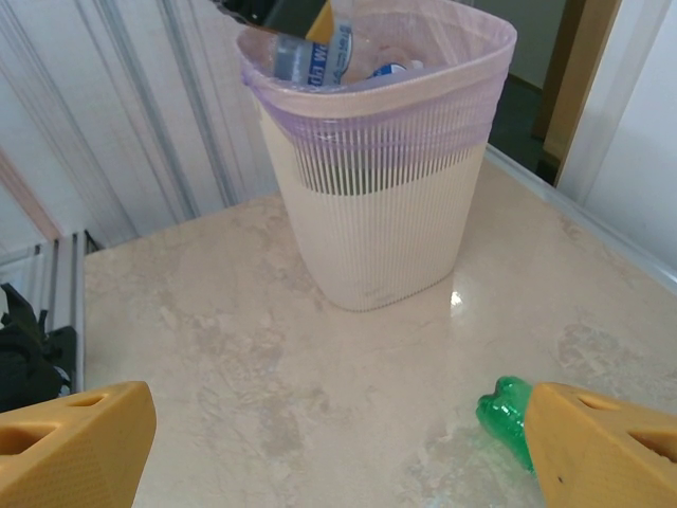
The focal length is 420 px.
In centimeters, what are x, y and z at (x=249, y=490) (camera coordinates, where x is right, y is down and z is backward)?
(-8.4, 23.2, -40.1)

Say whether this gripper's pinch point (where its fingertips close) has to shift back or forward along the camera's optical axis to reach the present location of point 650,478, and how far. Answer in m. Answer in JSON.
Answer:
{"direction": "back", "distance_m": 0.036}

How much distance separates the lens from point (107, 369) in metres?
0.514

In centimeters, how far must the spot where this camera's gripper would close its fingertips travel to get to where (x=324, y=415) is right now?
38.3

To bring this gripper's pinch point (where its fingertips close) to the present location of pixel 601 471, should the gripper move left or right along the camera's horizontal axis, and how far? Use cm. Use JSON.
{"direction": "right", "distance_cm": 4.3}

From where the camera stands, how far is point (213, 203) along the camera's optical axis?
2.591 ft

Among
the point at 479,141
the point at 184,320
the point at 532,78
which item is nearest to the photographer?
the point at 479,141

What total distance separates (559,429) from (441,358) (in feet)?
1.381

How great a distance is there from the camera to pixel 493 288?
0.550 meters

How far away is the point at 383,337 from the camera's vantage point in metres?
0.512

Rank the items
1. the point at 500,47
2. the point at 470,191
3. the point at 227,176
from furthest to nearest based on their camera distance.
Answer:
the point at 227,176 → the point at 470,191 → the point at 500,47

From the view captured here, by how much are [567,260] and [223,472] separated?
1.660 feet

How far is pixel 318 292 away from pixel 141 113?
394mm

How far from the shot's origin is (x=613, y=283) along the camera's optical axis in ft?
1.771

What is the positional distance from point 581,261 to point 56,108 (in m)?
0.769

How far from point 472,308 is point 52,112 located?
0.643 metres

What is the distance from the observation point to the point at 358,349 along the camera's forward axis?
0.503 metres

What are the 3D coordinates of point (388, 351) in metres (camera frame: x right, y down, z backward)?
(0.063, 0.120, -0.497)

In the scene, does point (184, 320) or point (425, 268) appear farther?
point (184, 320)

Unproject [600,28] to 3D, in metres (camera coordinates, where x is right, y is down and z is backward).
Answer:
(0.378, -0.319, -0.591)

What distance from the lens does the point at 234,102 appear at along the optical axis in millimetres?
688

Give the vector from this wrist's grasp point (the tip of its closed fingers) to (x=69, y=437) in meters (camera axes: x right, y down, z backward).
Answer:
(-0.044, -0.003, 0.026)

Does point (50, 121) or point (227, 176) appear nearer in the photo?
point (50, 121)

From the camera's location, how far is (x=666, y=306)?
0.506 m

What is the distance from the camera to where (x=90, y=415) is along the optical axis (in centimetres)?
7.4

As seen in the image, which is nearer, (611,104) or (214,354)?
(214,354)

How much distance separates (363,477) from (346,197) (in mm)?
271
